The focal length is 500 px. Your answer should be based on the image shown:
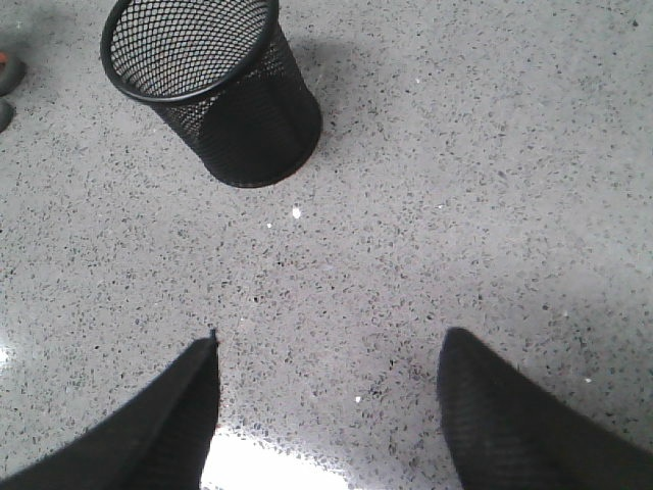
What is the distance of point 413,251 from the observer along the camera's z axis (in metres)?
0.273

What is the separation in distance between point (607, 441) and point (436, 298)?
193 millimetres

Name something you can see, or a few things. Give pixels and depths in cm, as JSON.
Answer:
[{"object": "bucket", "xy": [209, 87], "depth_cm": 21.7}]

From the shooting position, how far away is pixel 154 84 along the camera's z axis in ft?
0.914

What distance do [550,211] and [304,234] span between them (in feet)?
0.440

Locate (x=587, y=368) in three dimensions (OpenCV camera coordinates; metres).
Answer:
(0.119, 0.062, 0.234)

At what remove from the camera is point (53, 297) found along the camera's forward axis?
31.4cm

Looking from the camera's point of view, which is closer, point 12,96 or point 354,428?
point 354,428

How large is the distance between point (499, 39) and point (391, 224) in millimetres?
135

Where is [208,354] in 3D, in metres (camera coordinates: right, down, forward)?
(-0.025, 0.024, 0.102)

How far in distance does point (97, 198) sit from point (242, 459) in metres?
0.194

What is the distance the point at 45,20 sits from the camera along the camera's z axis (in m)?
0.410

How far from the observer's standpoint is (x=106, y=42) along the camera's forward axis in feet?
0.803

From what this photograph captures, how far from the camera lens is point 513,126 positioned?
0.285 metres

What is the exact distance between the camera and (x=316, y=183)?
30.1 cm

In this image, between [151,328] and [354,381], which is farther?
[151,328]

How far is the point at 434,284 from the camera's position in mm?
264

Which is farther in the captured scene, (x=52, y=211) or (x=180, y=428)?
(x=52, y=211)
